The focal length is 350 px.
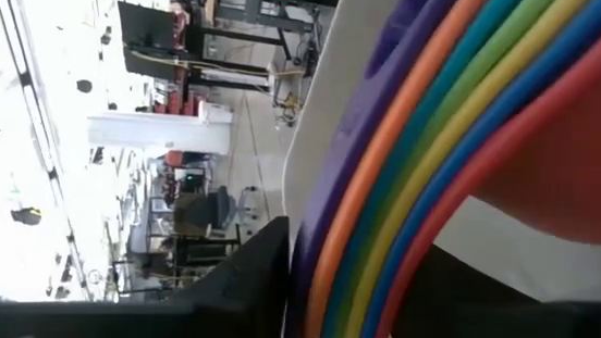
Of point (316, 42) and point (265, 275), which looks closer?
point (265, 275)

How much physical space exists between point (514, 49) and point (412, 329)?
59mm

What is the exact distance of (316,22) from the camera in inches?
120.53

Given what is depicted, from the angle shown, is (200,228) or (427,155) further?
(200,228)

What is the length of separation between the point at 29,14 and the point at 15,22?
18.7 centimetres

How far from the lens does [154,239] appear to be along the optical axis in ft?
15.691

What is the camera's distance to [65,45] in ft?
12.375

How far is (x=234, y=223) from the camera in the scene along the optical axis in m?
4.950

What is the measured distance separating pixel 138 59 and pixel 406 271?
330.4cm

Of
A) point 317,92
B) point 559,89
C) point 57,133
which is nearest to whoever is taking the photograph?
point 559,89

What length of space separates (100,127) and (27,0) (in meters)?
1.383

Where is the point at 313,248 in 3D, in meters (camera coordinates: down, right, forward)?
(0.017, 0.003, 0.073)

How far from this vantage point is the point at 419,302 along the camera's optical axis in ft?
0.240

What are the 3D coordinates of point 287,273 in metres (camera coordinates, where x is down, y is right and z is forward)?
(0.027, -0.003, 0.091)

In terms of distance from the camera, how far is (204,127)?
4.519 m

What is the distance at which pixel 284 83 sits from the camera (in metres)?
3.654

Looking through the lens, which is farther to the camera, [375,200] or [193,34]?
[193,34]

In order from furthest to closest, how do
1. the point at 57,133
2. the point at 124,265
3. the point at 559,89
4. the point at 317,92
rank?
the point at 124,265
the point at 57,133
the point at 317,92
the point at 559,89

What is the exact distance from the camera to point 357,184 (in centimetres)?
6.6

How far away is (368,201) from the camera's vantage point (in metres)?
0.068

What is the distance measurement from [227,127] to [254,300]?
4708mm

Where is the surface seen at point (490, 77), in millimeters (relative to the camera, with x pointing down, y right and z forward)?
(-15, 30, 56)

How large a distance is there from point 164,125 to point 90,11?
1427 millimetres
